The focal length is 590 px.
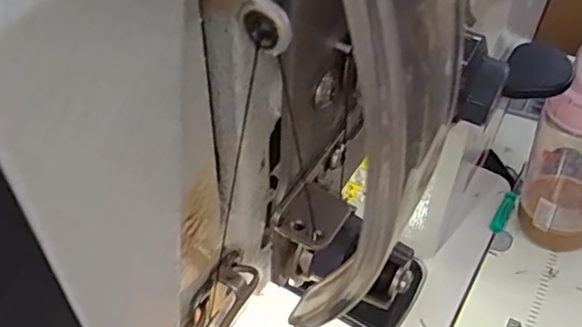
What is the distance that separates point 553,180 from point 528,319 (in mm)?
136

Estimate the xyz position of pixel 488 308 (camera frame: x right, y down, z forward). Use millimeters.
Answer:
(164, 120, 485)

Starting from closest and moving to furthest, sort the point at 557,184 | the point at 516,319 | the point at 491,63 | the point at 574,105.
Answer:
1. the point at 491,63
2. the point at 574,105
3. the point at 516,319
4. the point at 557,184

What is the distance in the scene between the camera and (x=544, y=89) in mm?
365

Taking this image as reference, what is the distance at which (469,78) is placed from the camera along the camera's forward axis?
0.127 m

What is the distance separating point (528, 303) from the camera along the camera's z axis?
0.488m

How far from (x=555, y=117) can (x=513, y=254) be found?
0.139 metres

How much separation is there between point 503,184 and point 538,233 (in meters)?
0.072

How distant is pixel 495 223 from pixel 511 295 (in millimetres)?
75

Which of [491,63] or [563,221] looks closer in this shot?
[491,63]

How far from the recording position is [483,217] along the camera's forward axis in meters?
0.551

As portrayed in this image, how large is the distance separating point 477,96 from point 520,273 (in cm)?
42.6

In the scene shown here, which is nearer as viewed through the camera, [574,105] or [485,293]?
[574,105]

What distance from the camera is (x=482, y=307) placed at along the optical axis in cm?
48.6

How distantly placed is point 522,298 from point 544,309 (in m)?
0.019

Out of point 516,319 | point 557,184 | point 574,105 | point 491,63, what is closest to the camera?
point 491,63

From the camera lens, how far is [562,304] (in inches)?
19.07

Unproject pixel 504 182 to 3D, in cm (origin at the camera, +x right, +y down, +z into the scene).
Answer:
(21.2, 1.9, 58.3)

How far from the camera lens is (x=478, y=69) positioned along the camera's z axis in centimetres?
12.6

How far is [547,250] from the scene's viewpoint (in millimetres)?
524

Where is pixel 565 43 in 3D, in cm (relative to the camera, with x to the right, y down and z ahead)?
(56.9, -25.0, 121.9)

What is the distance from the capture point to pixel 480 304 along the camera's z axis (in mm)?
488
